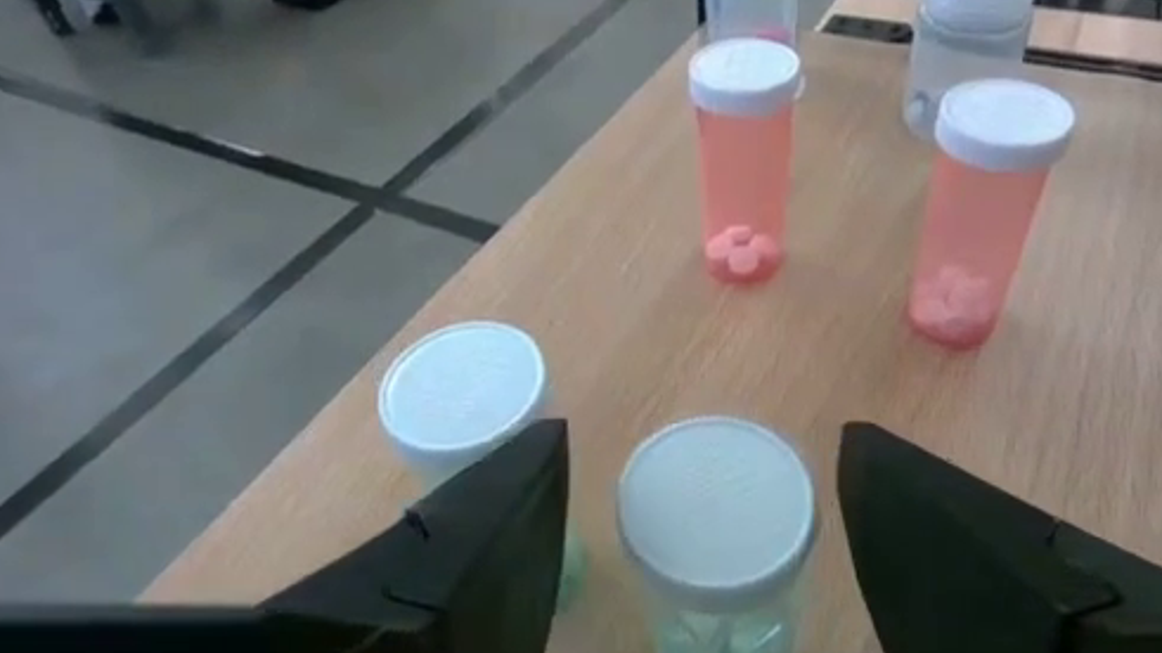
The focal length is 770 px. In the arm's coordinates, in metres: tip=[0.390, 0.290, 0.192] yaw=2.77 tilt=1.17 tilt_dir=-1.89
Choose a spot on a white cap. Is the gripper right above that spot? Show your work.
White cap: at (715, 486)
Spot straight below the gripper: (719, 459)
Offset right in the picture ~ -0.001 m
Offset up in the picture ~ -0.007 m
Picture right, in the arm's axes = (cos(yaw), sin(yaw)) = (cos(2.77), sin(2.77)) = (-0.932, 0.363)
Picture up, in the arm's axes = (-sin(yaw), cos(yaw)) = (-0.363, -0.932)
Move = offset right * picture right + offset up * picture up = -0.001 * (-0.932, 0.363) + (-0.007) * (-0.363, -0.932) = (0.003, 0.006) m
Target = tip + move = (0.390, 0.290) + (0.003, 0.006) = (0.393, 0.296) m
Length of the move = sqrt(0.003**2 + 0.006**2) = 0.007 m
Lined up (within 0.02 m)? 0.007 < 0.02, so yes
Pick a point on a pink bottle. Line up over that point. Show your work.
Pink bottle: at (1004, 119)
Spot straight below the gripper: (719, 459)
Offset right in the picture ~ 0.064 m
Offset up in the picture ~ 0.079 m
Picture right, in the arm's axes = (cos(yaw), sin(yaw)) = (cos(2.77), sin(2.77)) = (-0.932, 0.363)
Picture up, in the arm's axes = (-sin(yaw), cos(yaw)) = (-0.363, -0.932)
Move = offset right * picture right + offset up * picture up = 0.064 * (-0.932, 0.363) + 0.079 * (-0.363, -0.932) = (-0.088, -0.050) m
Target = tip + move = (0.390, 0.290) + (-0.088, -0.050) = (0.302, 0.240) m
Length of the move = sqrt((-0.088)**2 + (-0.050)**2) = 0.101 m
Already lined up (within 0.02 m)? 0.101 >= 0.02, so no
